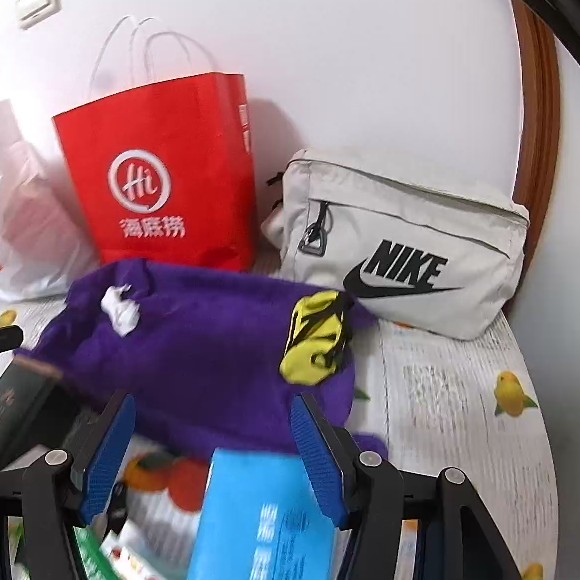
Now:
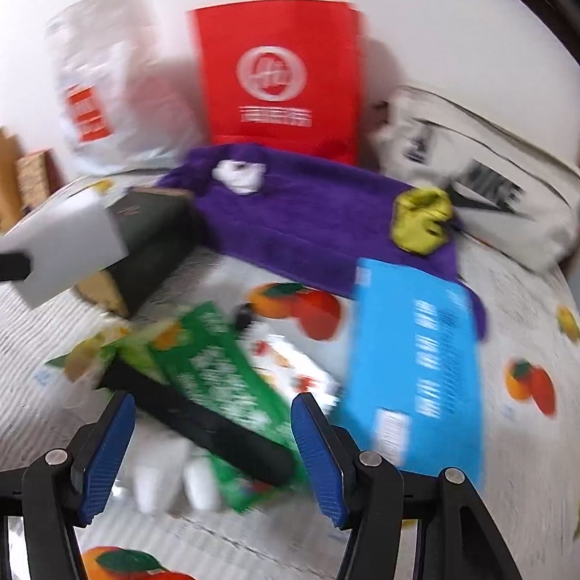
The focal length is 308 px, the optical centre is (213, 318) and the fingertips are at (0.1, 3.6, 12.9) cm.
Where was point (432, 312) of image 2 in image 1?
[276, 518]
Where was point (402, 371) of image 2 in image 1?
out of view
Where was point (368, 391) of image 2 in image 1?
out of view
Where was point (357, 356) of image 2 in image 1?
[193, 570]
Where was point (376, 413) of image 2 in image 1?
out of view
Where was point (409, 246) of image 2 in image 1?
[295, 378]
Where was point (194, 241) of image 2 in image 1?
[77, 403]
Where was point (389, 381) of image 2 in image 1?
out of view
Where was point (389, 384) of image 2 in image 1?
out of view
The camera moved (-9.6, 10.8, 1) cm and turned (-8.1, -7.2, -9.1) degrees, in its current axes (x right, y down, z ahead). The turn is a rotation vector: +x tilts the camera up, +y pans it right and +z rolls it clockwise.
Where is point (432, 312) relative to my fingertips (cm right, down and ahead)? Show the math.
Match in image 1: (276, 518)
Lens distortion: too large to triangulate
Depth ≈ 15.7 cm
Right of the camera ≈ 13.7 cm
Down from the camera ≈ -0.4 cm
From the fingertips = (right, down, depth) − fingertips = (13.7, -0.4, 15.7) − (0.1, 3.6, 12.9) = (13.6, -4.0, 2.8) cm
Between the fingers? no
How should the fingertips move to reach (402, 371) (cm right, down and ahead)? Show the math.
Match in image 1: out of view, so can't triangulate
Depth ≈ 13.8 cm
Right of the camera ≈ 9.9 cm
Down from the camera ≈ 2.8 cm
From the fingertips = (right, down, depth) − fingertips = (9.9, 2.8, 13.8) − (0.1, 3.6, 12.9) = (9.8, -0.8, 0.9) cm
Between the fingers? no
